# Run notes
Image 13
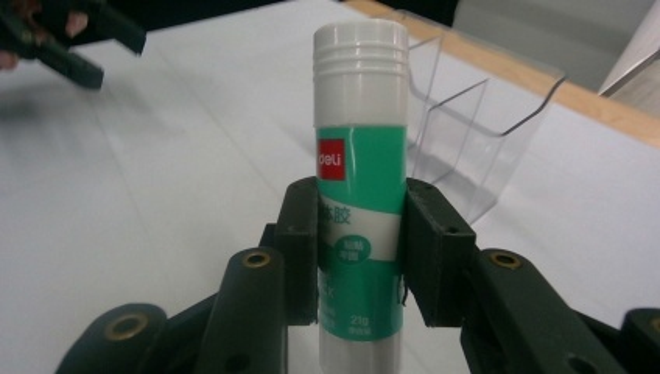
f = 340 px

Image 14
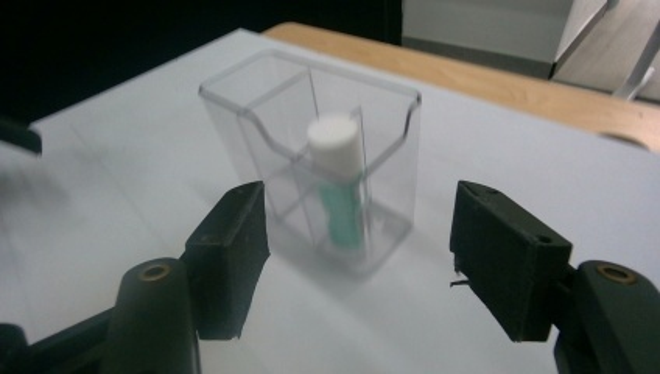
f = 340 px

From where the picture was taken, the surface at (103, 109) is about 43 cm away.
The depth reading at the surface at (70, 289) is 24 cm.
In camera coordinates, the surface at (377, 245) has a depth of 23 cm.
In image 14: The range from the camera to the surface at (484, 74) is 41 cm.
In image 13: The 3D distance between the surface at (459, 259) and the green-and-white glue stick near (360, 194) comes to 3 cm.
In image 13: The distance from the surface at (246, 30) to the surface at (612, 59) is 158 cm.
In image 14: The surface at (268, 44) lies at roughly 52 cm from the camera.
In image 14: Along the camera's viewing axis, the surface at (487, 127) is 30 cm out.
